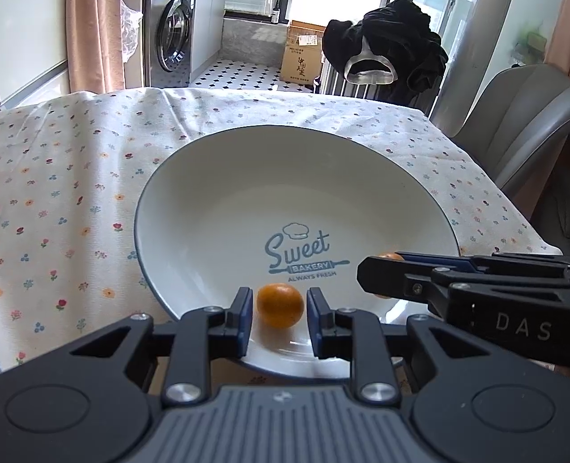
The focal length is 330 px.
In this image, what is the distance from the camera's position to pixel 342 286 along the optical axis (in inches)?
8.37

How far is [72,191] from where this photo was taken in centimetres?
23.1

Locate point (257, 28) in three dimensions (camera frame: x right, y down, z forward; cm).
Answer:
(-22.4, -163.8, 233.5)

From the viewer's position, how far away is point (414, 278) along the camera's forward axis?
143 millimetres

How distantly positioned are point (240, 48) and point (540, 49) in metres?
2.282

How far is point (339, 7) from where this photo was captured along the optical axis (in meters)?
2.235

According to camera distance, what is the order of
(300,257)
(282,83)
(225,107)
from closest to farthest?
(300,257)
(225,107)
(282,83)

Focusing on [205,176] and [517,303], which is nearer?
[517,303]

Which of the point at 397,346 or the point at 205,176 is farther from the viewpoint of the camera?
the point at 205,176

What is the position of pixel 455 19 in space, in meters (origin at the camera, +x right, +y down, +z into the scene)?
(0.751, -0.913, 1.096)

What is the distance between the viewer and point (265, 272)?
0.687ft

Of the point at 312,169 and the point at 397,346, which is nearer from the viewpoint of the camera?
the point at 397,346

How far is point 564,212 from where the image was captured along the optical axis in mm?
921

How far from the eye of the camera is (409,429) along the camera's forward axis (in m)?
0.049

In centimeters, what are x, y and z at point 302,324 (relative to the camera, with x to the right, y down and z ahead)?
(1.0, 5.3, 18.4)

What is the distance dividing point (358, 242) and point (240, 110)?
0.717ft

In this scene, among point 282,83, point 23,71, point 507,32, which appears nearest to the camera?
point 23,71

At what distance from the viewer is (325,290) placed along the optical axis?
208 mm

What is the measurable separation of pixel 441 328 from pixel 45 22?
1.131 meters

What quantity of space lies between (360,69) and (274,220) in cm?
100.8

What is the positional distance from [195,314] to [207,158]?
0.532 feet

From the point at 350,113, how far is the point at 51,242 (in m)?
0.367

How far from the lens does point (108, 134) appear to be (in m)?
0.281
